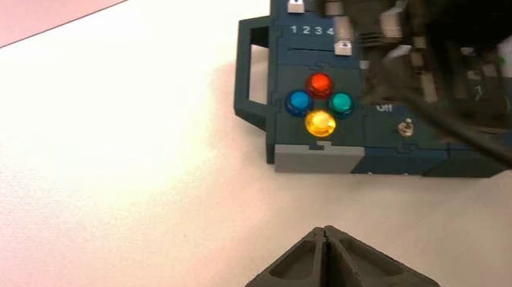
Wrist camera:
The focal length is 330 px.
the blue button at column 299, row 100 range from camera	36 cm.
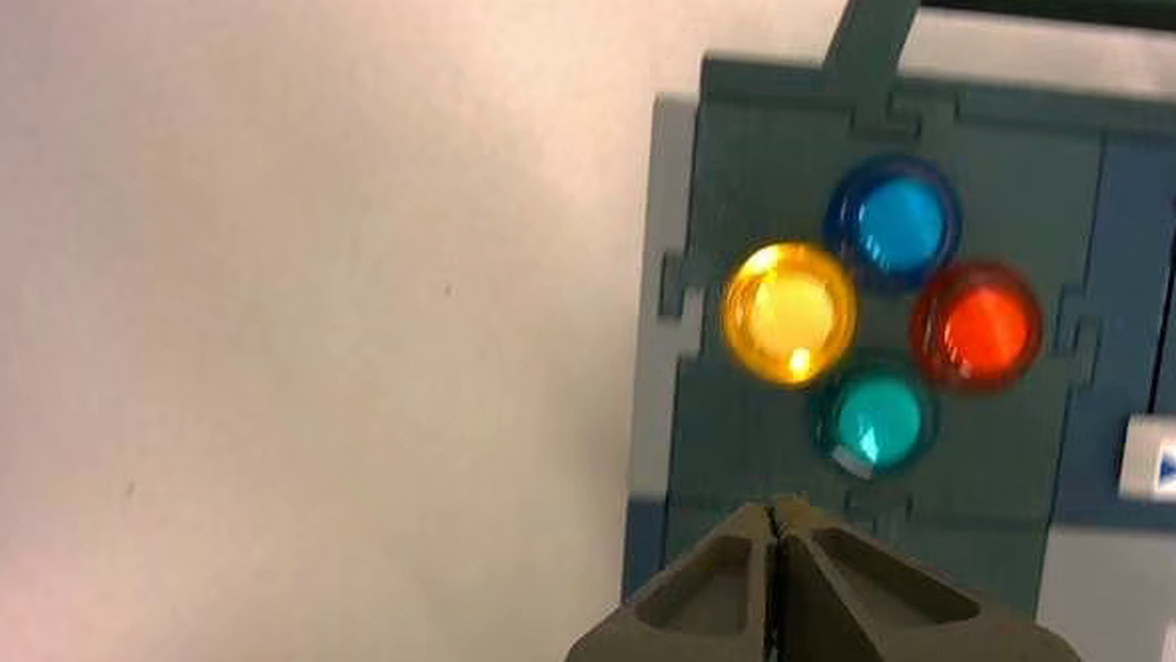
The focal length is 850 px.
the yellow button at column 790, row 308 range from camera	20 cm.
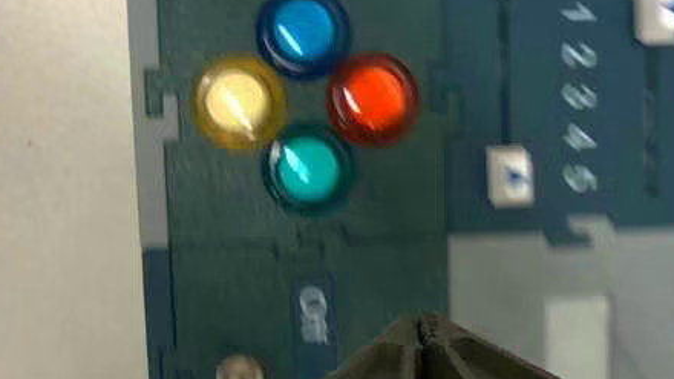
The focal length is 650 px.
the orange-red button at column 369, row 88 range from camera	22 cm.
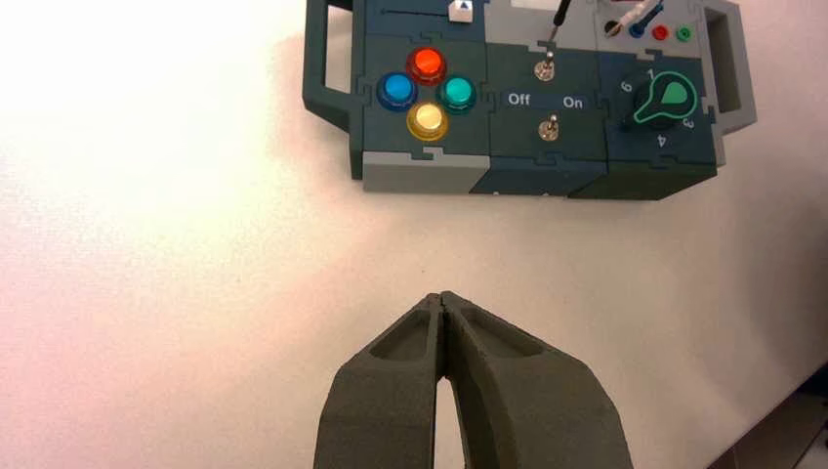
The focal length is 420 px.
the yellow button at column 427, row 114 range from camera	32 cm.
